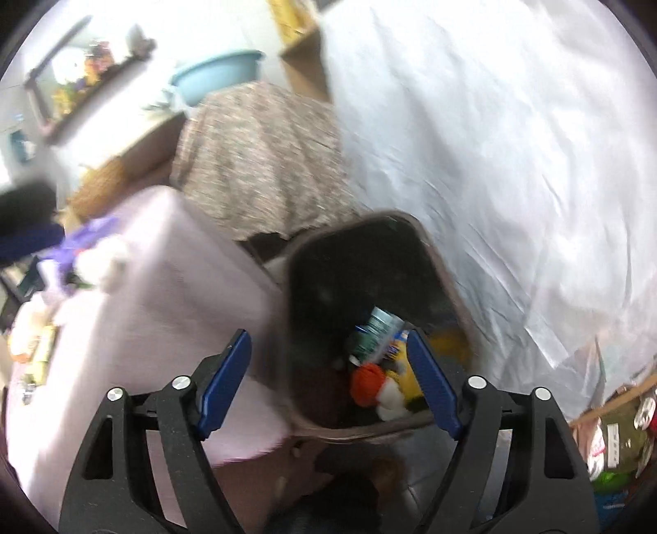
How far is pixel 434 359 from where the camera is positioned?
0.085 m

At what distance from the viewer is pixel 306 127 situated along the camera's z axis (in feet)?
2.319

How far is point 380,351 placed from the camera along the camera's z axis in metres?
0.461

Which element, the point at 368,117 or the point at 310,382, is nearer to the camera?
the point at 310,382

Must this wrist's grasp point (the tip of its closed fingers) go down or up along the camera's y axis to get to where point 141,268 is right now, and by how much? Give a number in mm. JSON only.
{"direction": "up", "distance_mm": 34}

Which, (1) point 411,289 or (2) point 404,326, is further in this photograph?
(2) point 404,326

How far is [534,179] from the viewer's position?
0.472 ft

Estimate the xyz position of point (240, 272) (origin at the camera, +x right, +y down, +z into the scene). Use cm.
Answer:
(-11.9, 0.9, 32.4)

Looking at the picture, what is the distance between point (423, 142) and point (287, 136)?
20.58 inches

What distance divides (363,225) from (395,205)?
14.3 cm

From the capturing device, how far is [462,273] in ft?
1.021

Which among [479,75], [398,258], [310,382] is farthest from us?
[398,258]

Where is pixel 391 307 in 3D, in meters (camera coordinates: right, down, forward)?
(0.119, 0.080, 0.475)

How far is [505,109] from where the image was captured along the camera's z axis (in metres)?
0.143

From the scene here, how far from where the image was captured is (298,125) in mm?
694

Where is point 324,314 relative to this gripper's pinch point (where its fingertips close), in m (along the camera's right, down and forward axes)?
(-0.012, 0.053, 0.332)

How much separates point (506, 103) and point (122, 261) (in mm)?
363

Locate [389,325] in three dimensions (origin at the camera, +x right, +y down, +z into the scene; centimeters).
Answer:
(11.6, 11.7, 47.6)

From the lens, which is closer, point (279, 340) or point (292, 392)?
point (292, 392)

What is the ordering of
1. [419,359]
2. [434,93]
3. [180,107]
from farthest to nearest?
[180,107] → [434,93] → [419,359]

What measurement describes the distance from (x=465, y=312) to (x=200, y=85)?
0.904 metres

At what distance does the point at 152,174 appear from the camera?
24.30 inches

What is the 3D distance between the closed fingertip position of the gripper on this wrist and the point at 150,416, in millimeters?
95

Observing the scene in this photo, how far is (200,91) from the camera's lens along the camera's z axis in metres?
0.598

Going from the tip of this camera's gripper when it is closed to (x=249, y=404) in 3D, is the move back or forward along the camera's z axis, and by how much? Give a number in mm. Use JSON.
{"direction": "forward", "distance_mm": 68}

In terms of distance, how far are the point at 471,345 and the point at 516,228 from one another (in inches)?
4.47

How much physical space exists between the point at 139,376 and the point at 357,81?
50.1 cm
